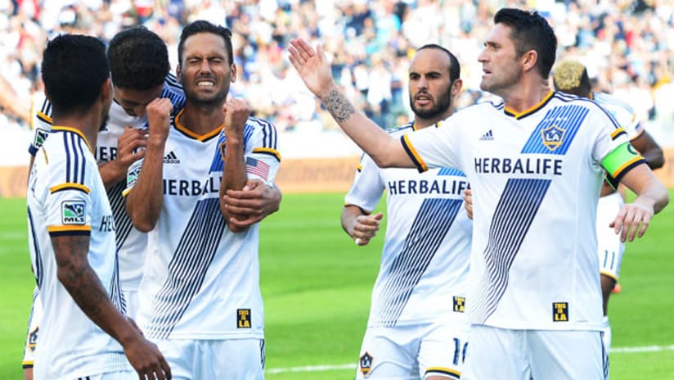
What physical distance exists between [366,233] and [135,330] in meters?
4.22

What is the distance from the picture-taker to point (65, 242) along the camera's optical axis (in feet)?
28.6

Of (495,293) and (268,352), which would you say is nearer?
(495,293)

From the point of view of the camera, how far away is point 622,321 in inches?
982

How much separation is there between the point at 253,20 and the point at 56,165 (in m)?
60.9

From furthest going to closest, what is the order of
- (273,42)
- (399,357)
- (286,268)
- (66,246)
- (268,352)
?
(273,42) → (286,268) → (268,352) → (399,357) → (66,246)

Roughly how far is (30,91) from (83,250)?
53.3 meters

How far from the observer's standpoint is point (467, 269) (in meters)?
13.7

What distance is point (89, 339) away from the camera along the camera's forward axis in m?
9.08

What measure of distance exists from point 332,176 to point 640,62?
11.3m

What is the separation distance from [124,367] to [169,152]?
106 inches

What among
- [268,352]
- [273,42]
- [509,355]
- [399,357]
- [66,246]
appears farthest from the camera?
[273,42]

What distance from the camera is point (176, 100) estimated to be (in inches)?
478

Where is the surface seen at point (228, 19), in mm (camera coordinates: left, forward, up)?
(3204, 69687, 5042)

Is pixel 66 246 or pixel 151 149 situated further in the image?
pixel 151 149

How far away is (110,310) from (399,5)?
63.2 metres

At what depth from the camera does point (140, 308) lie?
11906mm

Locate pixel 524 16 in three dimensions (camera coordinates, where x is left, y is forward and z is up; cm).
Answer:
(-92, 1152, 85)

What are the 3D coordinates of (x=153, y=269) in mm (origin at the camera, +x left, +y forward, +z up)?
(918, 11781, -399)

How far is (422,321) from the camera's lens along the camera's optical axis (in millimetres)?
13484

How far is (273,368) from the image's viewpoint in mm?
20031

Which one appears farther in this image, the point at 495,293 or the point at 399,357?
the point at 399,357

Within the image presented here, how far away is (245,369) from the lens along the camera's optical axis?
37.4 feet
